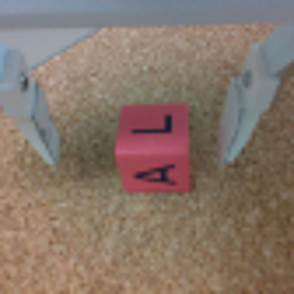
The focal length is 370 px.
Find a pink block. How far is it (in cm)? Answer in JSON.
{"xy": [152, 148], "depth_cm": 17.6}
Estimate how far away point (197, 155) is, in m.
0.214
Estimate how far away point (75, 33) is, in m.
0.296
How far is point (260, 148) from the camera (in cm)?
21.2
